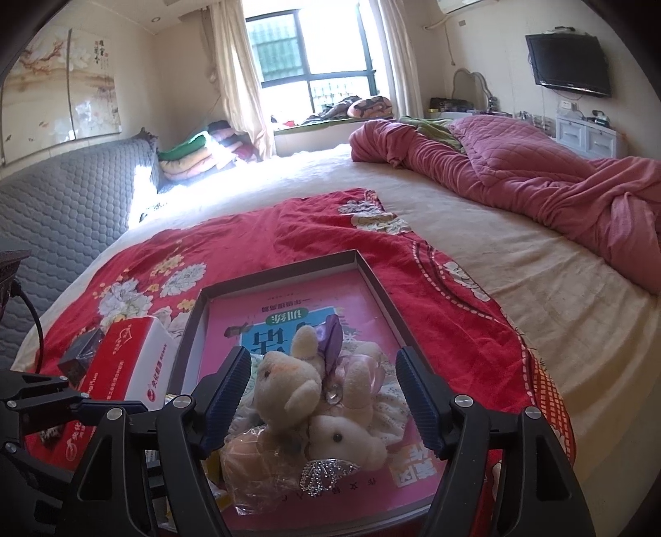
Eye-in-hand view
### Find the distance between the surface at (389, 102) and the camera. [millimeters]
2421 mm

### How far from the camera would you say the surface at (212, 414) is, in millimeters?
71 mm

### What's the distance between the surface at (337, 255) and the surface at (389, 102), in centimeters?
305.9 cm

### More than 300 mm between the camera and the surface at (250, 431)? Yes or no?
no

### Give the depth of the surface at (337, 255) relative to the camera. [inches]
13.4 in

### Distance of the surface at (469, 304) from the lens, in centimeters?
24.3 cm

